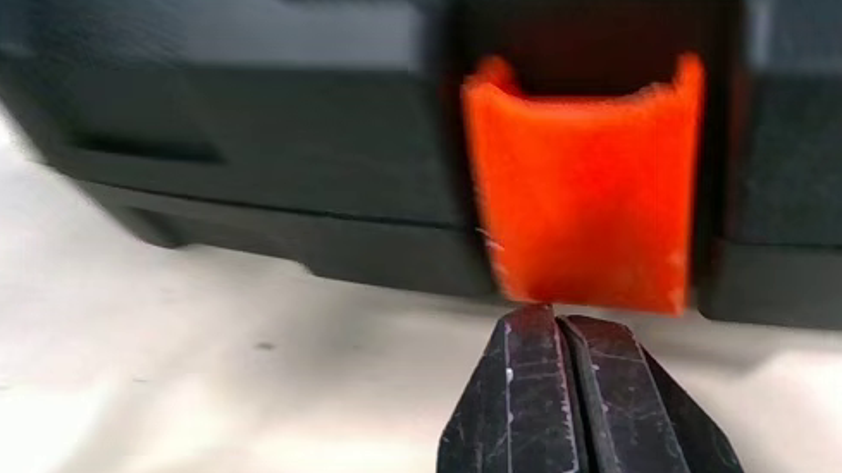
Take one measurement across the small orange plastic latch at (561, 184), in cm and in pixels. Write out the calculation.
Actual size ≈ 2.8 cm
Edge pixels: (477, 184), (694, 184)
Size in pixels = 694 − 477 = 217 px
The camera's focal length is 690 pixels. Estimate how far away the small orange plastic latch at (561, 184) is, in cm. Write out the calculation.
Distance = focal length × actual size ÷ size in pixels = 690 × 2.8 ÷ 217 = 8.9 cm
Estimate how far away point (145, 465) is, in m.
0.125
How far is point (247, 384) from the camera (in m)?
0.132
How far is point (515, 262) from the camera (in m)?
0.100
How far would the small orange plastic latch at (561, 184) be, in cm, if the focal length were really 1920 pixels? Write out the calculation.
Distance = focal length × actual size ÷ size in pixels = 1920 × 2.8 ÷ 217 = 24.8 cm
